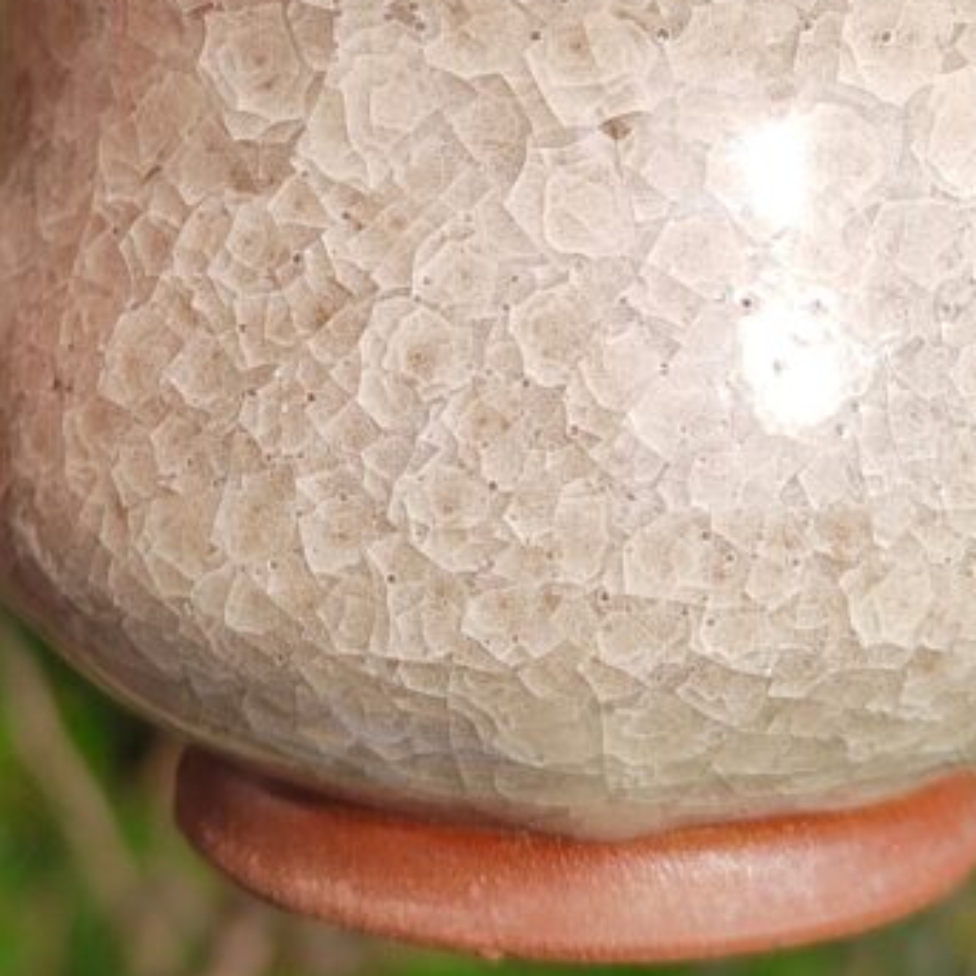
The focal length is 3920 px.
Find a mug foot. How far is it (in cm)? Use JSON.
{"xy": [581, 877], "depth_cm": 24.7}
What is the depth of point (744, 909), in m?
0.248
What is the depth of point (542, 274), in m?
0.231
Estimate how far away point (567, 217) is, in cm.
23.2
